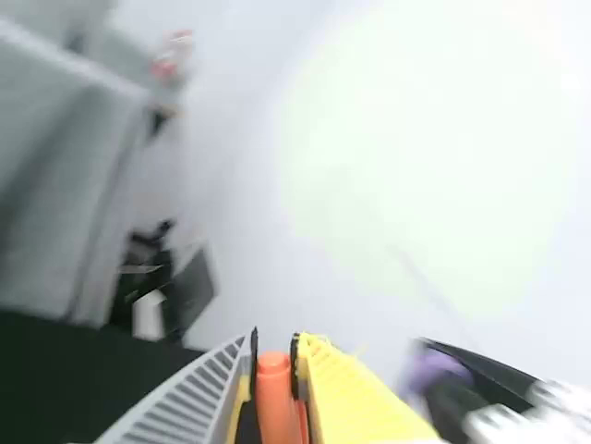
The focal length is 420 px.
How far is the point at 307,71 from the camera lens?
1.431 meters

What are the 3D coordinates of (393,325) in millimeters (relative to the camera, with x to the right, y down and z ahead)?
(221, 218, 857)

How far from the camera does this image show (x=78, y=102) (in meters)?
0.577

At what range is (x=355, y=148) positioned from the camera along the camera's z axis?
1122mm

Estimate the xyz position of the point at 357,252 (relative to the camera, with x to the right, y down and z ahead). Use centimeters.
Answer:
(17.1, 8.3, 99.2)

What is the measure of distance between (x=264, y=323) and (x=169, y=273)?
2.224ft

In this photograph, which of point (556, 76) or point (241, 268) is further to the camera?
point (241, 268)

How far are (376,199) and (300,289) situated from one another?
1.006 ft

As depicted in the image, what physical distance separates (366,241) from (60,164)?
2.127 feet

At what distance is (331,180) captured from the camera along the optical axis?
3.780ft

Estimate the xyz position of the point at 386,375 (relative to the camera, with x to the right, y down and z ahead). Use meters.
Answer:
(0.200, 0.311, 0.835)

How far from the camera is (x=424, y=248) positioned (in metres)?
0.862

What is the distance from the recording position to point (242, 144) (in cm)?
160.3

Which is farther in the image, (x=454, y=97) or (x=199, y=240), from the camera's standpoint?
(x=199, y=240)

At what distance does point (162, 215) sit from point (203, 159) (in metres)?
0.339

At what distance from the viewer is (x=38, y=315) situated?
50.6cm

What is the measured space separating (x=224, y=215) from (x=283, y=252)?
405mm

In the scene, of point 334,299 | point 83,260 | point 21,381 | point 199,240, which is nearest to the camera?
point 21,381

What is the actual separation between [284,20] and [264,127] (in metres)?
0.419

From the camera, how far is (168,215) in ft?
6.244

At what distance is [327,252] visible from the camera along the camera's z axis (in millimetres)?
1070

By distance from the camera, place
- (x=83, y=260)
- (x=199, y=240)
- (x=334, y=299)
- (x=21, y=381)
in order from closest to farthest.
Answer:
(x=21, y=381)
(x=83, y=260)
(x=334, y=299)
(x=199, y=240)
